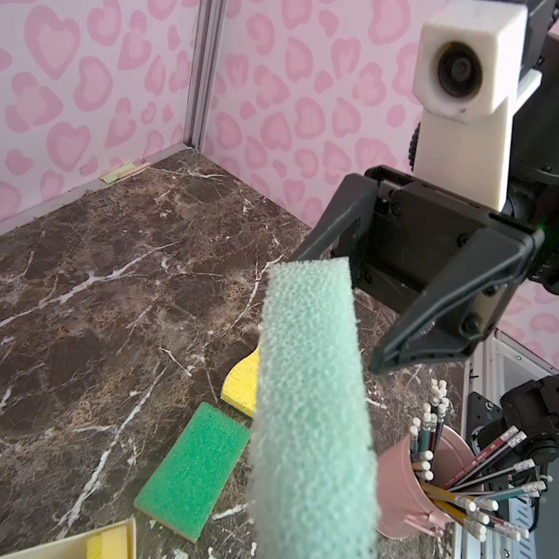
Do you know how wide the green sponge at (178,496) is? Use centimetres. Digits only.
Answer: 6.4
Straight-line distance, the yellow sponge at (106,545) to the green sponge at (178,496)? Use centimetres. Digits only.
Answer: 13.0
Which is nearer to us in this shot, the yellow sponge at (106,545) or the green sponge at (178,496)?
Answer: yellow sponge
